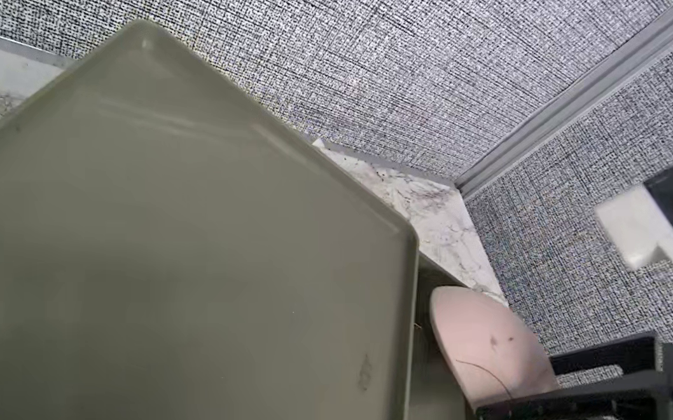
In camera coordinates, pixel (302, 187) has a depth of 22.9 cm.
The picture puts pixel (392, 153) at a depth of 78.6 cm.
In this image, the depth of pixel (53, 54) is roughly 42.8 cm.
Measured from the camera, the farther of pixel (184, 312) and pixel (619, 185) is pixel (619, 185).
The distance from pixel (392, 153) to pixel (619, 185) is 34.5 cm.
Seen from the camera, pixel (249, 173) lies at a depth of 20.8 cm.
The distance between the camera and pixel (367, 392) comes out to 18.9 cm.
